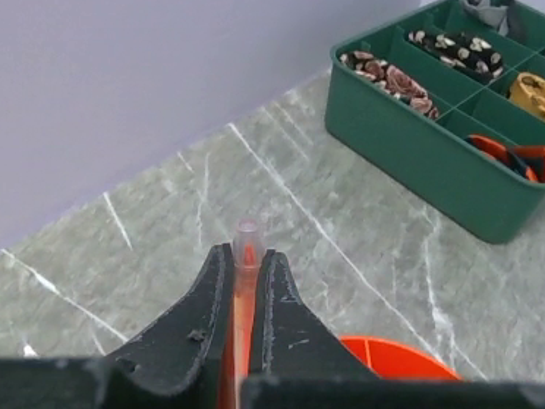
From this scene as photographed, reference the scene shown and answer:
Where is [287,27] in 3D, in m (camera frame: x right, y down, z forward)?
(0.015, -0.174, 0.560)

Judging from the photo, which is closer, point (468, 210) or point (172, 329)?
point (172, 329)

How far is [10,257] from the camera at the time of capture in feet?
1.40

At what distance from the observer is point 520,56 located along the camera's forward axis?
24.90 inches

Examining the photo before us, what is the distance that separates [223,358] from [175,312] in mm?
22

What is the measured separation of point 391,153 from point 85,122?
26.9cm

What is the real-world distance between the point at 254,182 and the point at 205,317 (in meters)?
0.42

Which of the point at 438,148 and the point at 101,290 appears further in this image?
the point at 438,148

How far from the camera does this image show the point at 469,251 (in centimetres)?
49.5

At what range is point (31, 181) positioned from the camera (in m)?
0.42

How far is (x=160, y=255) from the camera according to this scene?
44.6 centimetres

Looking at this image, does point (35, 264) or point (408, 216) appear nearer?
point (35, 264)

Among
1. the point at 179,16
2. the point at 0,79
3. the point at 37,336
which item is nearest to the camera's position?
the point at 0,79

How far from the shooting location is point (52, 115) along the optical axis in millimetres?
405

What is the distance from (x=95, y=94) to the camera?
0.42 metres

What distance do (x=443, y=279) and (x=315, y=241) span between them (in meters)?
0.11

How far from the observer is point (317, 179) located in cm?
53.2

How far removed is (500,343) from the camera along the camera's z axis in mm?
432

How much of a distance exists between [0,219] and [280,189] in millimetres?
228

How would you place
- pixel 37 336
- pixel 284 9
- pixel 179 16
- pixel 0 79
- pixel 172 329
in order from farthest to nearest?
1. pixel 284 9
2. pixel 179 16
3. pixel 37 336
4. pixel 0 79
5. pixel 172 329

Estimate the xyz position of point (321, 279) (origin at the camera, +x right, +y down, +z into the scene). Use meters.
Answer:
(0.039, 0.059, 0.452)

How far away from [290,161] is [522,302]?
0.23 metres

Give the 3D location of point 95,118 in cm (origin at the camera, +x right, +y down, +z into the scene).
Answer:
(-13.4, -6.6, 43.7)
